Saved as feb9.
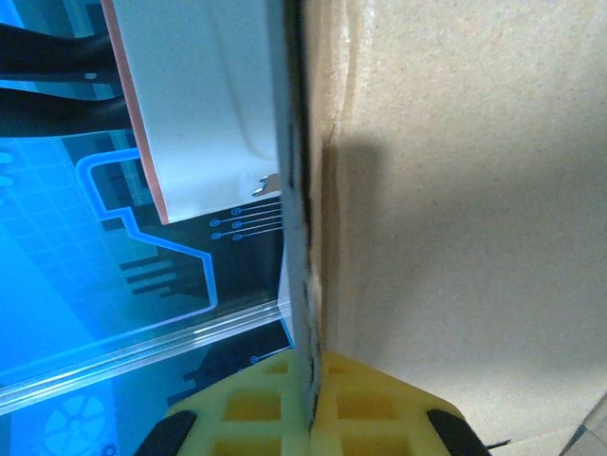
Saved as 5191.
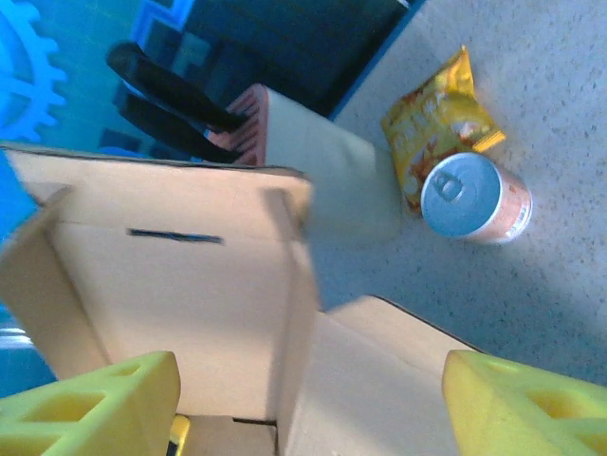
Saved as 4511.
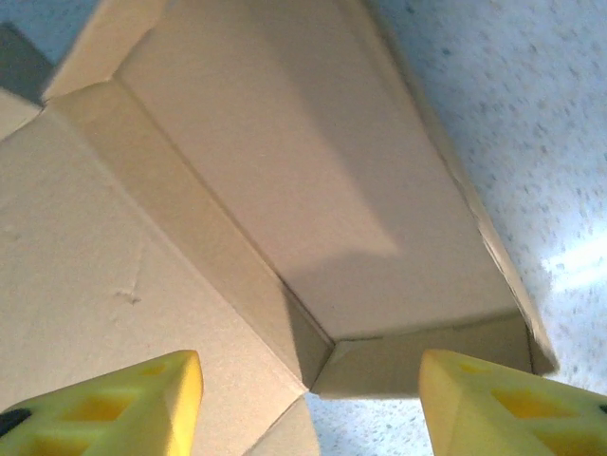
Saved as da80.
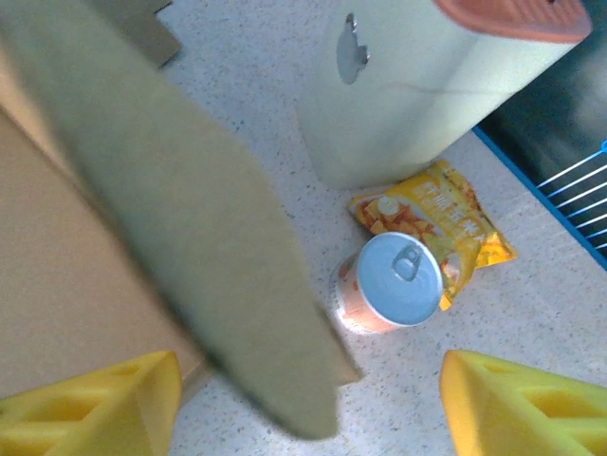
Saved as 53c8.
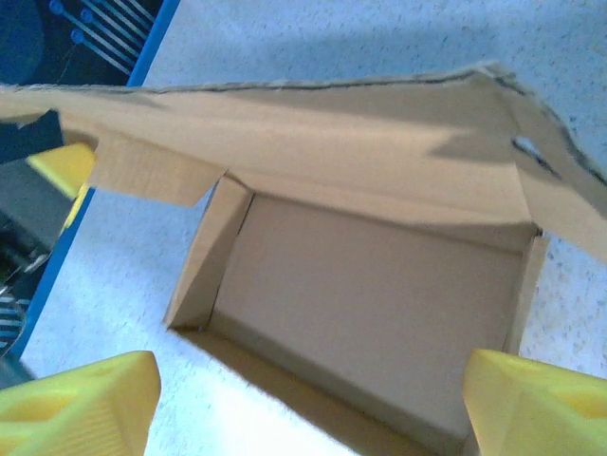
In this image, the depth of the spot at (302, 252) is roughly fourteen inches.
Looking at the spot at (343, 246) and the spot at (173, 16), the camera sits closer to the spot at (343, 246).
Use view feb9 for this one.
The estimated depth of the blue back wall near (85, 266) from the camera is twenty-four inches.
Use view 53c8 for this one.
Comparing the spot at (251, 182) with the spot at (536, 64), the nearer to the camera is the spot at (536, 64).
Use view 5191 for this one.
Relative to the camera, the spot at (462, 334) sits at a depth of fourteen inches.
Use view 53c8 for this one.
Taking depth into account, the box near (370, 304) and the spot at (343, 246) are two inches apart.
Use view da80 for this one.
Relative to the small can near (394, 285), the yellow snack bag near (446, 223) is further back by three inches.
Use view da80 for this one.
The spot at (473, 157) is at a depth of eighteen inches.
